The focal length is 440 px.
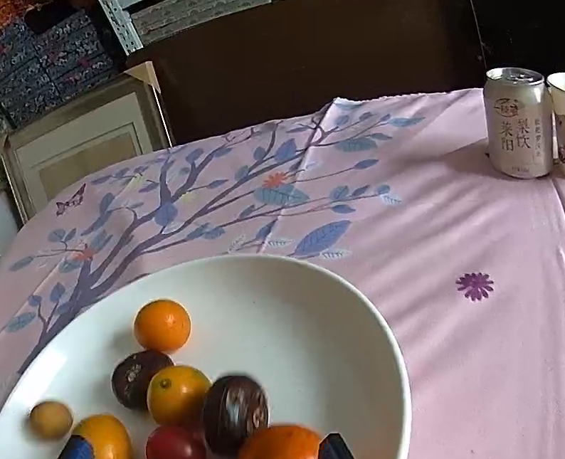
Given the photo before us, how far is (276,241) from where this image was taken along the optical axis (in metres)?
0.373

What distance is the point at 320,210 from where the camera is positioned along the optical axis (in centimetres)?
39.2

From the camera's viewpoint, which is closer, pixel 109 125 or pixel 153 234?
pixel 153 234

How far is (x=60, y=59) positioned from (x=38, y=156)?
1.134 feet

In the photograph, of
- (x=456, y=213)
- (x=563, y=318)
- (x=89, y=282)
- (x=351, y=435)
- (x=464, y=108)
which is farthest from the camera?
(x=464, y=108)

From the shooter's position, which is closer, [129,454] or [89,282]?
[129,454]

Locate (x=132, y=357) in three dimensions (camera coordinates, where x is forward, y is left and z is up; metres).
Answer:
(0.253, 0.093, -0.078)

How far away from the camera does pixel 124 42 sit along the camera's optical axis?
1.164 metres

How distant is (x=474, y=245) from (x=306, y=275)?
13.4 cm

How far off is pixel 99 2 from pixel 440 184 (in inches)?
45.44

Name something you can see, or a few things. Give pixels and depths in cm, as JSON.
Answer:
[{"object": "dark round fruit", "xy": [236, 405], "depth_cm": 19.0}, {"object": "small tan fruit", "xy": [50, 419], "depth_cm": 23.0}, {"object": "drink can", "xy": [519, 120], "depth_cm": 33.1}, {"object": "white plate", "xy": [311, 329], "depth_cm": 25.0}]

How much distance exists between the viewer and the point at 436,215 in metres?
0.343

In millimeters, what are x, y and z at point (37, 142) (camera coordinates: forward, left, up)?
(1273, 782, 326)

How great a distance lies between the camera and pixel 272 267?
0.284 meters

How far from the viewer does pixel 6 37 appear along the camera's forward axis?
1222mm

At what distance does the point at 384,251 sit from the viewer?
32.2 centimetres

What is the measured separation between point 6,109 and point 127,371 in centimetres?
155.4

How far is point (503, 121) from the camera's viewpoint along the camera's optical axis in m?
0.343
